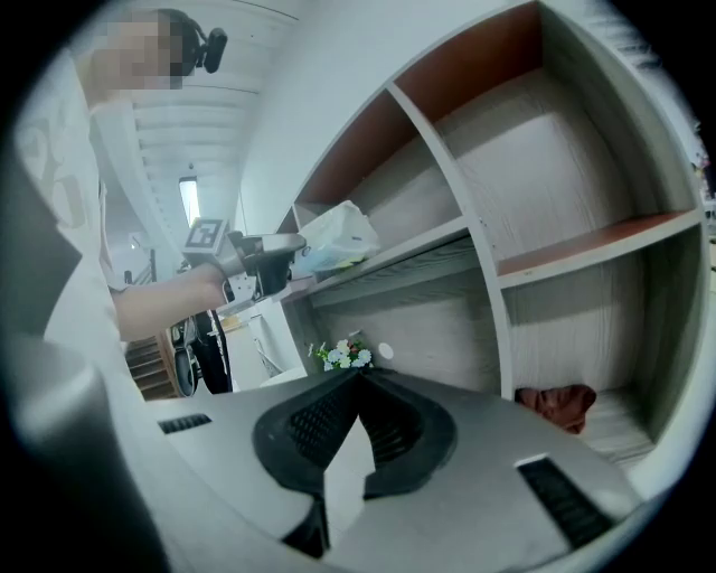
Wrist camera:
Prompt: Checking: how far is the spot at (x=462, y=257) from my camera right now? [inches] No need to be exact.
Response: Estimated at 10 inches.

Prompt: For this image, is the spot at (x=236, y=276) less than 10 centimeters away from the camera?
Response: no

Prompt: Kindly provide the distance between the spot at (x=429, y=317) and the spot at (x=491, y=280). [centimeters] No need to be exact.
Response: The distance is about 21 centimeters.

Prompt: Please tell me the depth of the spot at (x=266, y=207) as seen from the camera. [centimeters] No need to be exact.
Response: Roughly 92 centimeters from the viewpoint.

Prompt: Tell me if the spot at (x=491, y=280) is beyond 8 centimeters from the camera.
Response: yes

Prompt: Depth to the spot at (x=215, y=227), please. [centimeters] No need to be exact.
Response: I'd estimate 20 centimeters.

